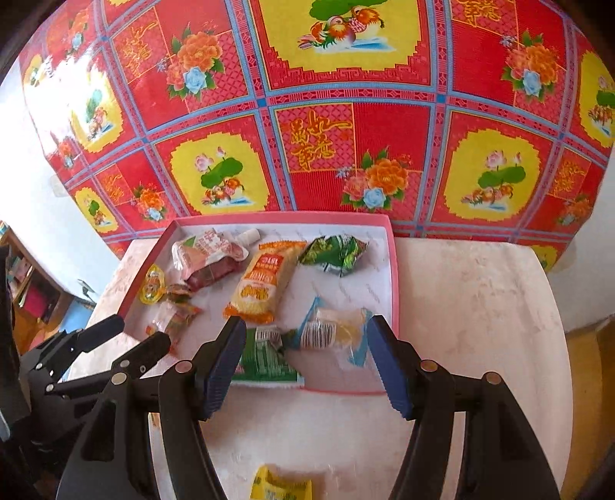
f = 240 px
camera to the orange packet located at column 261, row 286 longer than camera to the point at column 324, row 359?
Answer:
Yes
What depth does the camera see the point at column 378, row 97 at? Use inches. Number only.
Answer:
5.8
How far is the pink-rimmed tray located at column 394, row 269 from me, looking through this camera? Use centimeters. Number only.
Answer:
19.0
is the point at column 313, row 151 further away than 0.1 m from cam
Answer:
Yes
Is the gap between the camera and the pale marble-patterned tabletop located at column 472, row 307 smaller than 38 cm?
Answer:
Yes
